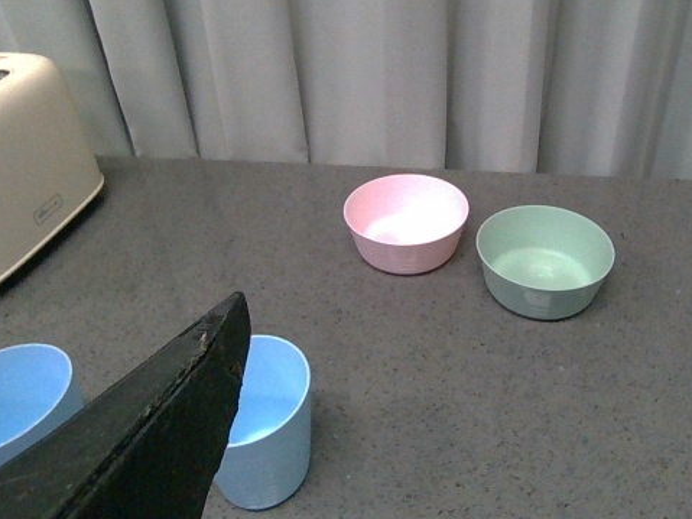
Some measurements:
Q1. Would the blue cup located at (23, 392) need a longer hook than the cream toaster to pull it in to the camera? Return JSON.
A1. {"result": "no"}

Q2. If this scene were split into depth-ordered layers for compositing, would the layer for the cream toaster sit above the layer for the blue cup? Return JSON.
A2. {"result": "no"}

